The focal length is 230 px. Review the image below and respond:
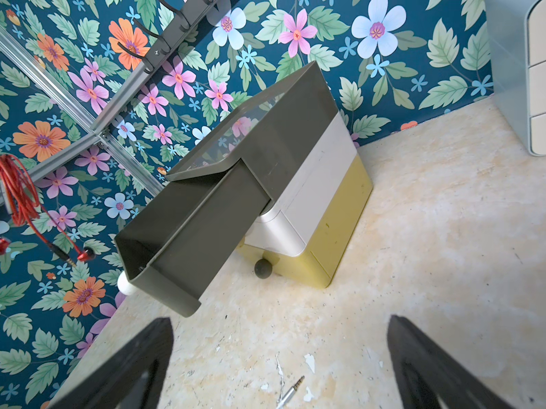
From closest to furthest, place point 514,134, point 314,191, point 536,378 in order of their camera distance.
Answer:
point 536,378 → point 314,191 → point 514,134

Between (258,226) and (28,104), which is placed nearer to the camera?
(258,226)

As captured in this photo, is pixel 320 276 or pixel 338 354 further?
pixel 320 276

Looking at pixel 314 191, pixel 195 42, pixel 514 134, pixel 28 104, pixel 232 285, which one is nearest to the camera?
pixel 314 191

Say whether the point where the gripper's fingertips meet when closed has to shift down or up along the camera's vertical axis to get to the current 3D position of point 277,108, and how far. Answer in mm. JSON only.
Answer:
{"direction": "up", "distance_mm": 149}

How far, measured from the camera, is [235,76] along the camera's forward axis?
0.536 m

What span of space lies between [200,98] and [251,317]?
516 mm

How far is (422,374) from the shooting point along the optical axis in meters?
0.075

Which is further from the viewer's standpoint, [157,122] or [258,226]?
[157,122]

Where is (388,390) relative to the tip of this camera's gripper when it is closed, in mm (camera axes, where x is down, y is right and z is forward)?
(108, 103, 114)

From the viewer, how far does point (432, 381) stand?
0.070 metres

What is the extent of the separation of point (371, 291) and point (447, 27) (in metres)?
0.426

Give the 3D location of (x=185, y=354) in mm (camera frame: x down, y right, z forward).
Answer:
(235, -146, 389)

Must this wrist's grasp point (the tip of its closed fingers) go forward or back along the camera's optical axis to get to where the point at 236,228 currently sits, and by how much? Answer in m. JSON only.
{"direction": "forward", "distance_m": 0.133}

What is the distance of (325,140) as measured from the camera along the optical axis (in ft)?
1.009

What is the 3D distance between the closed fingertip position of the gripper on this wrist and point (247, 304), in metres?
0.311

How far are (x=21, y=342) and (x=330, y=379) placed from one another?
2.553 feet

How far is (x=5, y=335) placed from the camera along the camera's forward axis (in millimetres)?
563

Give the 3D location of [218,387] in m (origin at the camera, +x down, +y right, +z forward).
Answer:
(0.229, -0.073, 0.312)

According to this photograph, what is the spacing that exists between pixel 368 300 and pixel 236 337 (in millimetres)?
202

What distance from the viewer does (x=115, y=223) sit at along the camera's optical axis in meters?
0.784

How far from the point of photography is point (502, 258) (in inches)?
8.93

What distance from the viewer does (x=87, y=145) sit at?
74.0 cm

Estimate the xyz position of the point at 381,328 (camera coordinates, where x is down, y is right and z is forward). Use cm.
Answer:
(12.3, 11.6, 24.7)

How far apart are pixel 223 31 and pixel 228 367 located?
581 mm

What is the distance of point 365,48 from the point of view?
429 mm

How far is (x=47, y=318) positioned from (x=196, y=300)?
2.320ft
